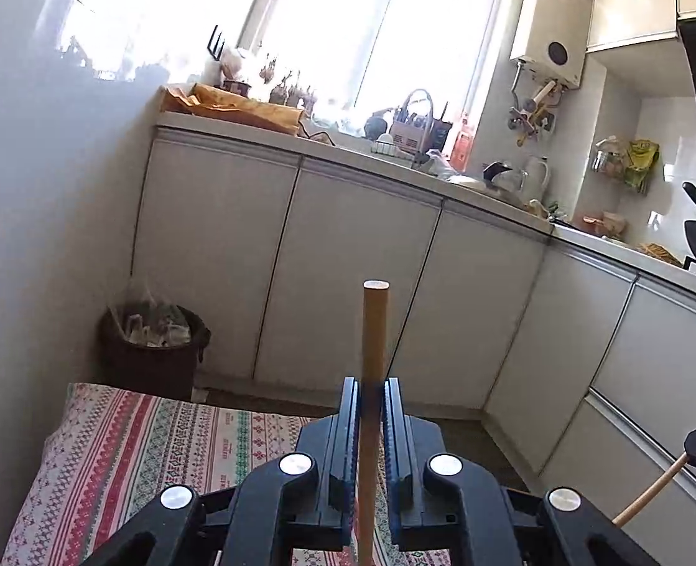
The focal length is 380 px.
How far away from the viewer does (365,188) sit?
3.235 feet

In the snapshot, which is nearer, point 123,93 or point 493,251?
point 123,93

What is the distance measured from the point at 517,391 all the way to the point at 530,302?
0.296m

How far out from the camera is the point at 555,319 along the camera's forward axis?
3.377ft

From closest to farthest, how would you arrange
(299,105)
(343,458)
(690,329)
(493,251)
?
(343,458)
(690,329)
(493,251)
(299,105)

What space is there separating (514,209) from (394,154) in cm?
53.3

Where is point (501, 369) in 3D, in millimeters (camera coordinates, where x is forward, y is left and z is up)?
(1237, -530, -300)

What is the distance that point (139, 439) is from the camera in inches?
17.66

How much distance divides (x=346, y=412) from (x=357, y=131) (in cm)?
156.0

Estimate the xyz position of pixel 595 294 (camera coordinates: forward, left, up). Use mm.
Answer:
(890, -672, -25)

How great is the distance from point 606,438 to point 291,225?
3.209 feet

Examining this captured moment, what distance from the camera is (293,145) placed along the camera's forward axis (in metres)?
0.908

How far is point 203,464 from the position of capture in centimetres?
45.3

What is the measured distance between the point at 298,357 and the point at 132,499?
2.486 feet

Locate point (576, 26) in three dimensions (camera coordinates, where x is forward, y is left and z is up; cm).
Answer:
(123.9, -102.3, 120.6)

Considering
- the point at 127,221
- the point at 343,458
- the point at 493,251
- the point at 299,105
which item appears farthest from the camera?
the point at 299,105

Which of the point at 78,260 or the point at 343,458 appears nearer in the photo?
the point at 343,458

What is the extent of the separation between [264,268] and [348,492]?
37.75 inches

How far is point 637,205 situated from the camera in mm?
1272

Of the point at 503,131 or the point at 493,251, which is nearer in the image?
the point at 493,251

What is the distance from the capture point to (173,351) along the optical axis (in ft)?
2.522

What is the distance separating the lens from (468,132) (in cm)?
155.1

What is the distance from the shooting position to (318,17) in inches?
55.51
